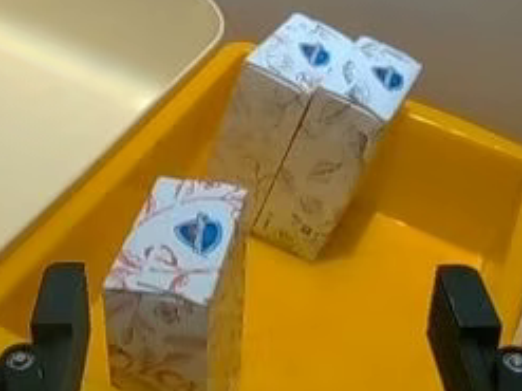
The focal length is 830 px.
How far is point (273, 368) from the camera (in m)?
0.37
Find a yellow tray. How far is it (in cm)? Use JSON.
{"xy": [337, 377], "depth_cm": 37.3}
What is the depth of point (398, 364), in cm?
38.3
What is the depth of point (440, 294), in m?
0.16
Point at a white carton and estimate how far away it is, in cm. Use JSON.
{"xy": [360, 98], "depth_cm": 36.7}
